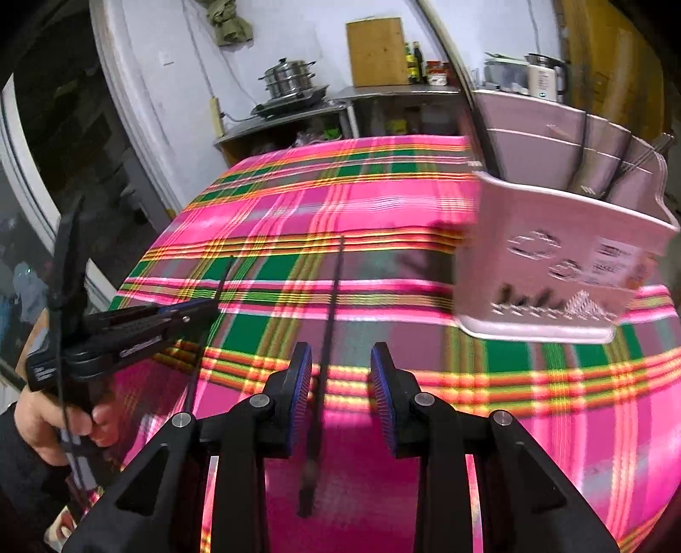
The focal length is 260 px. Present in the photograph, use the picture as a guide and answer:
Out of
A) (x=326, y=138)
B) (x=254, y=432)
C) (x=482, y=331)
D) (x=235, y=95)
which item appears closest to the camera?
(x=254, y=432)

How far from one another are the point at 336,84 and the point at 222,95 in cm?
67.6

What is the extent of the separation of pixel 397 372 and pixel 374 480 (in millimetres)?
75

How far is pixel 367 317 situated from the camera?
0.19 meters

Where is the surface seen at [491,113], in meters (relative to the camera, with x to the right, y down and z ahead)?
(0.104, -0.118, 0.128)

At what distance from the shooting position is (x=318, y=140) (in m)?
1.11

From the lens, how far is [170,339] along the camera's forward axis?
0.15 meters

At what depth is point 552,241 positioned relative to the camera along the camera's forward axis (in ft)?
0.31

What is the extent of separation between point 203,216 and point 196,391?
0.32m

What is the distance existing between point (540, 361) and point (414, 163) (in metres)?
0.32

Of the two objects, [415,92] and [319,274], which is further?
[415,92]

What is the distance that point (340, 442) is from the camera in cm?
13.5

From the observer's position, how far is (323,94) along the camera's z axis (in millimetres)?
1167

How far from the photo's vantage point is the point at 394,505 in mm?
102

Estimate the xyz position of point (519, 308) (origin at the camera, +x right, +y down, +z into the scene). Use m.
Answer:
(0.113, 0.014, 0.136)

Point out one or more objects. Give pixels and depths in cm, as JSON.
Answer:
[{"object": "pink utensil basket", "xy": [549, 264], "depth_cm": 10.4}]

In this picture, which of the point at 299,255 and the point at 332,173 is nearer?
the point at 299,255

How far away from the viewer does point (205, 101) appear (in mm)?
989
